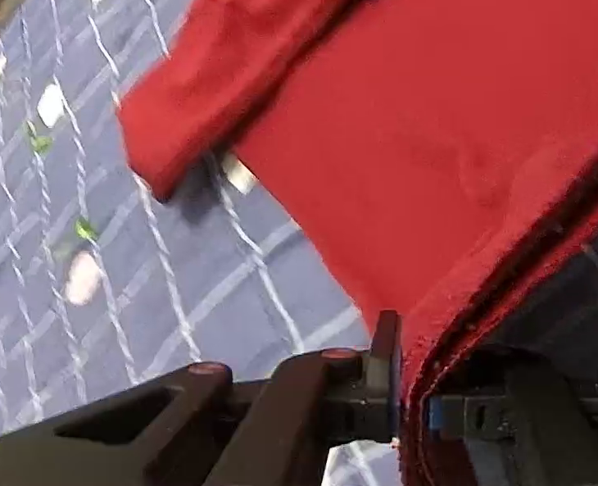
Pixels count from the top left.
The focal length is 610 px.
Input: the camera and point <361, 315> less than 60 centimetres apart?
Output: Yes
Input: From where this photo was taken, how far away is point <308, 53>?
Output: Point <308, 53> sits 35.3 centimetres from the camera.
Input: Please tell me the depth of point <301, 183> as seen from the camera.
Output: The camera sees point <301, 183> at a depth of 32.4 centimetres.
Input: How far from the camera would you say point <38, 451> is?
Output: The distance between the lens and point <38, 451> is 7.2 centimetres.
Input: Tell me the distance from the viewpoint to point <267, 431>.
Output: Measured from the camera, point <267, 431> is 8.1 centimetres away.
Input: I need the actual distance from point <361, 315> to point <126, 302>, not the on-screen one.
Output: As the crow flies, point <361, 315> to point <126, 302> is 21.1 centimetres.
